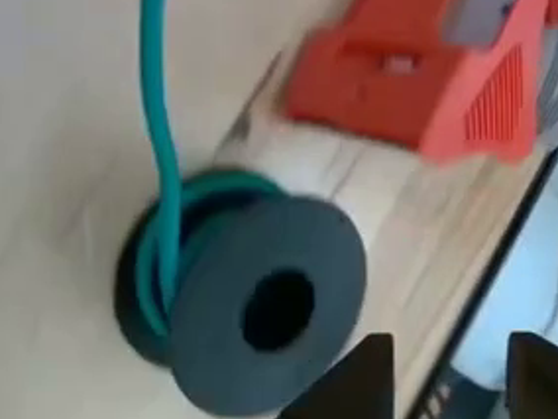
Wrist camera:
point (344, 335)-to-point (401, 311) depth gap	0.085 meters
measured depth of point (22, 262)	0.170 meters
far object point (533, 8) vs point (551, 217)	point (551, 217)
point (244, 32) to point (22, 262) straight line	0.089 meters
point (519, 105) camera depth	0.198 meters
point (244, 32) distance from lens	0.195 meters
